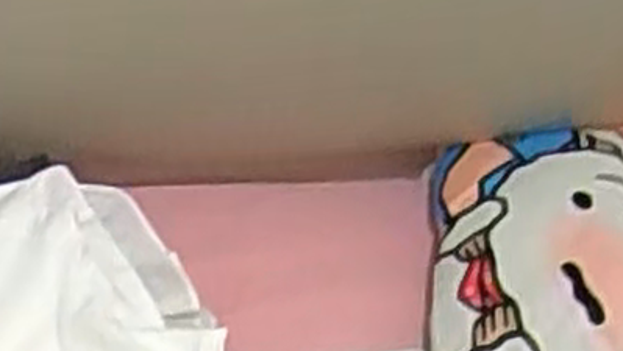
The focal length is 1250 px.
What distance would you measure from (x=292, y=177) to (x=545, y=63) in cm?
24.4

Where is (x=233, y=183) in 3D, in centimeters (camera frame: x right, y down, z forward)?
(-7.0, 0.7, 111.4)

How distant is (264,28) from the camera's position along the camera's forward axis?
99.9cm

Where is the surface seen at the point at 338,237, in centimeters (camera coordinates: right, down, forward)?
(2.2, 5.3, 106.6)

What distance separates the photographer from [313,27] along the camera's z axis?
1.012 metres

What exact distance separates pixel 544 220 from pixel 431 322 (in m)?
0.119

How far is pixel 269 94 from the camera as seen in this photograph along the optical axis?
105.7 centimetres

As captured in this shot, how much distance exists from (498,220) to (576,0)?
0.204m

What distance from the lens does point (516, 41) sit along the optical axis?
1.088 metres

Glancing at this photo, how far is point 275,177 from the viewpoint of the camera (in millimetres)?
1124

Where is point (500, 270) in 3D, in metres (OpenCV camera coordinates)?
(0.145, 0.074, 0.976)

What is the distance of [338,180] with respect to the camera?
1139 millimetres

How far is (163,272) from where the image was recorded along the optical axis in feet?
2.857

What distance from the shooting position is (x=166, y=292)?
871 millimetres

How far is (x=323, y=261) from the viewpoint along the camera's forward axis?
3.426ft
